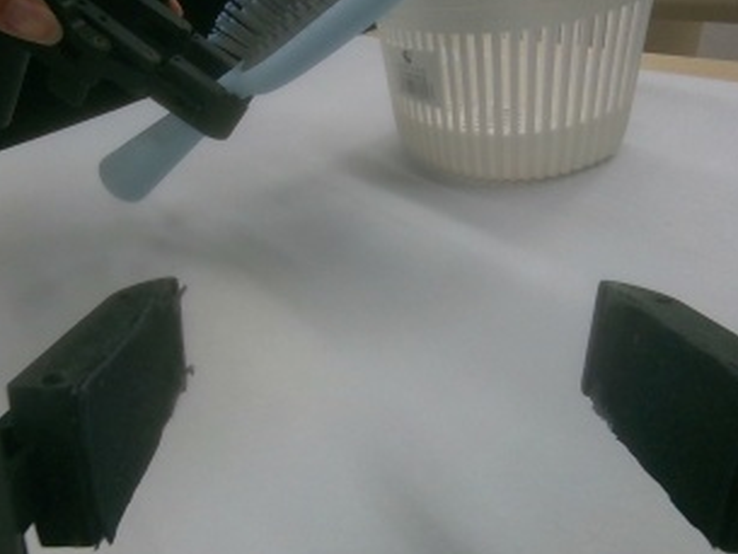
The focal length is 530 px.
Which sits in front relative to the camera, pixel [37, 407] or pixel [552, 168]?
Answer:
Pixel [37, 407] is the nearer one.
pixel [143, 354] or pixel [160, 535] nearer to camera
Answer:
The closer one is pixel [143, 354].
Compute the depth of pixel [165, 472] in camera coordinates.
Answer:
Around 183 mm.
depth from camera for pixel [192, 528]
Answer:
It's 166 mm away.
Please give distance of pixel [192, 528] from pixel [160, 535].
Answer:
The distance is about 10 mm.
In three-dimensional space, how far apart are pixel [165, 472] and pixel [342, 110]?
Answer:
Around 316 mm, point to point.
